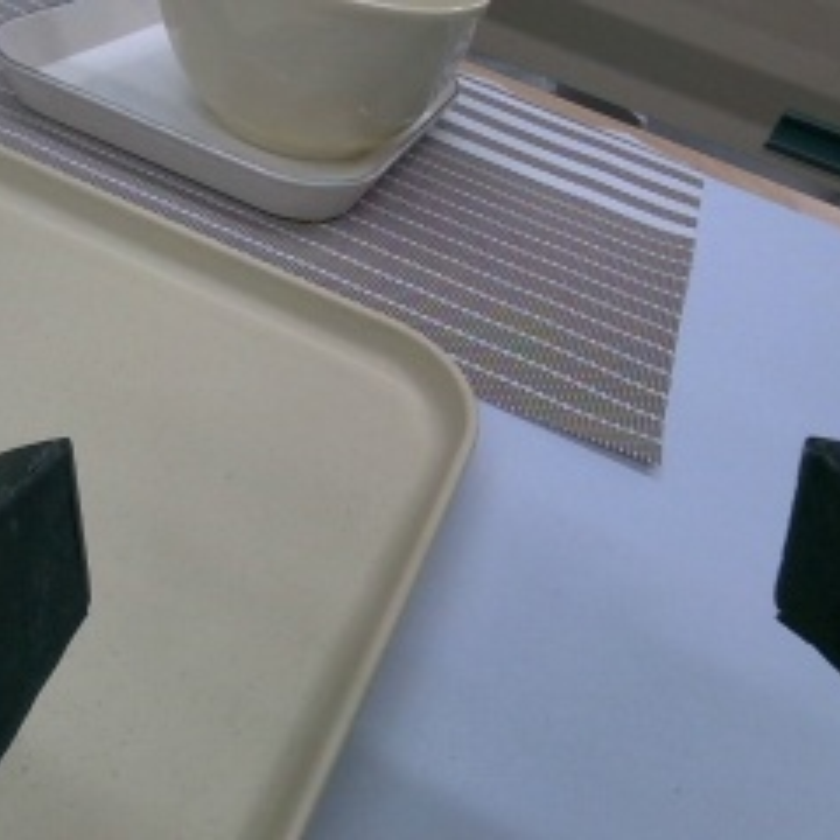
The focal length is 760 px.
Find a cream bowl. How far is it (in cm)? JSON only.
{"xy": [320, 75], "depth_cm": 24.1}
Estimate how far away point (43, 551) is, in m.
0.08
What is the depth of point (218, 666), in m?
0.14
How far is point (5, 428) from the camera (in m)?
0.17
